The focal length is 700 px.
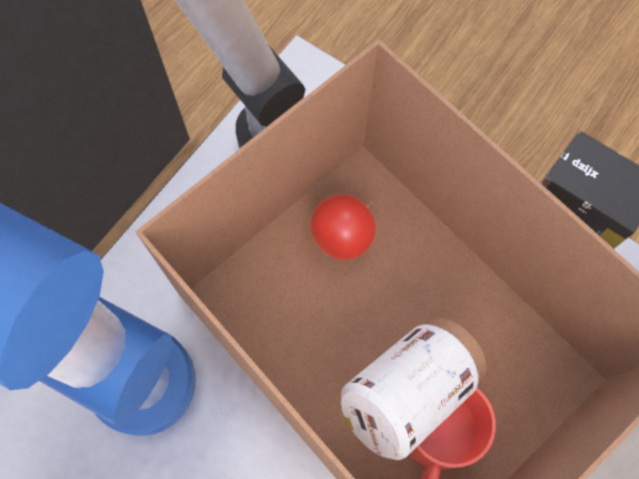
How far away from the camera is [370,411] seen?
0.612m

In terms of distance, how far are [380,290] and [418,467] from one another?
201 mm

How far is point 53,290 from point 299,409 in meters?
0.451

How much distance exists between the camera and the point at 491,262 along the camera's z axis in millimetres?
822

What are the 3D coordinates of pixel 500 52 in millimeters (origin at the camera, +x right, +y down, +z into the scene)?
(454, -469, 1776)

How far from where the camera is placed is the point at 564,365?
79.9 centimetres

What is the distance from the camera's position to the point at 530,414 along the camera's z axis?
780mm

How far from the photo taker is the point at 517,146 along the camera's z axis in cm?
168.8

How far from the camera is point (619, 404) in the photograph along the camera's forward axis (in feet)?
2.130

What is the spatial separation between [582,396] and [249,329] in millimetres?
379

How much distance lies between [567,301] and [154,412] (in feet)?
1.482

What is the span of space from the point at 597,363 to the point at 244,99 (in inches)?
19.04

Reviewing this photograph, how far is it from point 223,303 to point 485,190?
0.324 m

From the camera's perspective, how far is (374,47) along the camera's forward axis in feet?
2.243

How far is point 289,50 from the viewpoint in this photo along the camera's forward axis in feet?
3.080

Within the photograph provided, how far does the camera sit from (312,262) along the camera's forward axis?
836 millimetres

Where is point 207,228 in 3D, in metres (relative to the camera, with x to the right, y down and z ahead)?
(-0.116, -0.012, 0.721)

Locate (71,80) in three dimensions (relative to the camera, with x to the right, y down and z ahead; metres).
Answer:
(-0.420, -0.270, 1.167)
